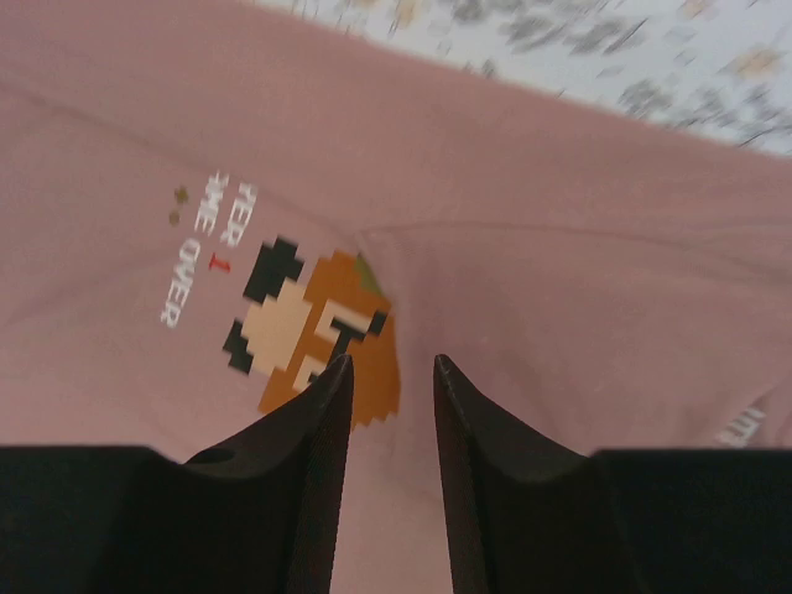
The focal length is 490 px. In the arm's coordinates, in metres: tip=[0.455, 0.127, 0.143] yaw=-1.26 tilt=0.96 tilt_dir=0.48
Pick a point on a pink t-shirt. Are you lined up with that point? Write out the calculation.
Pink t-shirt: at (249, 194)
Spot straight below the gripper: (447, 351)
Gap right in the picture ≈ -0.119 m
Gap up in the picture ≈ 0.095 m
Picture right, in the arm's axes = (cos(yaw), sin(yaw)) = (cos(-1.26), sin(-1.26)) = (0.306, -0.952)
Picture up, in the arm's axes = (-sin(yaw), cos(yaw)) = (0.952, 0.306)
Move = gap right × picture right + gap up × picture up = -0.119 × (0.306, -0.952) + 0.095 × (0.952, 0.306) = (0.054, 0.142) m
Target = tip + move = (0.455, 0.127) + (0.054, 0.142) = (0.509, 0.269) m
Distance to move = √(0.054² + 0.142²) = 0.152 m
Lined up (within 0.02 m)? 0.152 ≥ 0.02, so no
